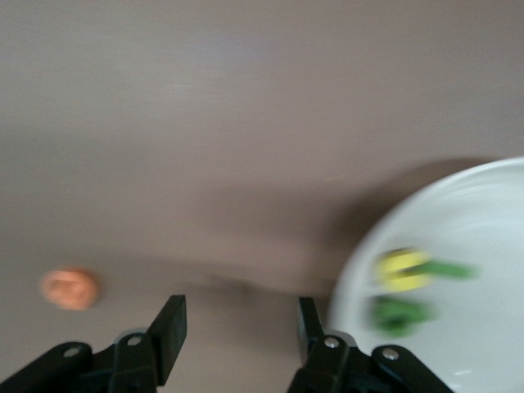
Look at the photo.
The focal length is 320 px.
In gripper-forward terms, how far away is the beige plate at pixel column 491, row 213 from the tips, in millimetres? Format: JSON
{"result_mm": 26}
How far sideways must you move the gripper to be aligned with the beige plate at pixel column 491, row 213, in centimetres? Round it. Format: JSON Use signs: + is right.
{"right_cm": 15}
